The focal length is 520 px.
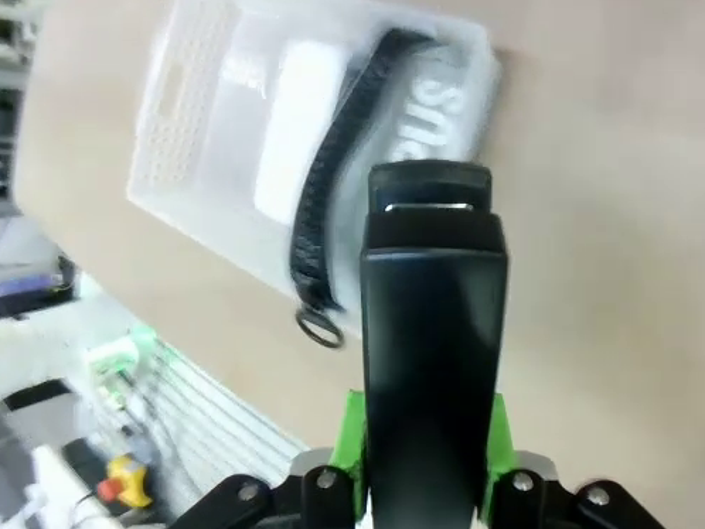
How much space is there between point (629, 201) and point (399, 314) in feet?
0.865

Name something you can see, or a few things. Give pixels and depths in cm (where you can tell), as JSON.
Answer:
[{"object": "grey pouch", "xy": [438, 102]}, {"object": "black stapler", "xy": [432, 330], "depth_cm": 9.8}]

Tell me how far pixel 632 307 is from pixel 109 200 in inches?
25.95

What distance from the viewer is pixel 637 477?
31.7 cm

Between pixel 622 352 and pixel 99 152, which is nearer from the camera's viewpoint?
pixel 622 352

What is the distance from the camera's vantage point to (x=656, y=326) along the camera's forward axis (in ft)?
0.967

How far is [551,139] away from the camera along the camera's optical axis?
0.321m

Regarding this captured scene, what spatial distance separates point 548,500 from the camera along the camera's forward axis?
0.315 feet

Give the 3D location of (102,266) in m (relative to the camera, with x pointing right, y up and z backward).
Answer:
(-0.373, -0.002, -0.711)

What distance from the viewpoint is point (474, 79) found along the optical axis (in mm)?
314

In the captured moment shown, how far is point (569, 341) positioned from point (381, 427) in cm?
26.9

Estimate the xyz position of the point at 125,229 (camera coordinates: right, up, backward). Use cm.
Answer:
(-31.2, 4.8, -66.4)

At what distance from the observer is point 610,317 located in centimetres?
31.4

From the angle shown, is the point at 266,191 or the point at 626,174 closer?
the point at 626,174

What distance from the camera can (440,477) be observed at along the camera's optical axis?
111mm

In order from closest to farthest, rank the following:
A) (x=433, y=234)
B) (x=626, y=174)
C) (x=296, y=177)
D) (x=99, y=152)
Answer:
(x=433, y=234) < (x=626, y=174) < (x=296, y=177) < (x=99, y=152)

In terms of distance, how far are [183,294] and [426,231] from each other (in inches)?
21.75

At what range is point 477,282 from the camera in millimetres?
94
